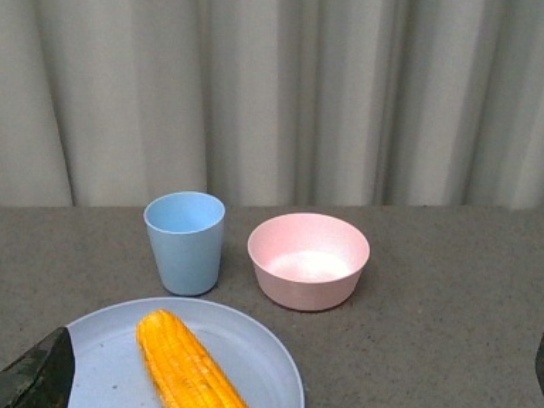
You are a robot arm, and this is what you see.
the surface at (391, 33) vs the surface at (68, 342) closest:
surface at (68, 342)
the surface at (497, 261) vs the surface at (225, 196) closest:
surface at (497, 261)
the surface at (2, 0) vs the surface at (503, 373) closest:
surface at (503, 373)
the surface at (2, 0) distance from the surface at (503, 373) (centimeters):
59.9
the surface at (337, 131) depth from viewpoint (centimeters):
70.0
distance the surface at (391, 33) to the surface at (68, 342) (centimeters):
60.3
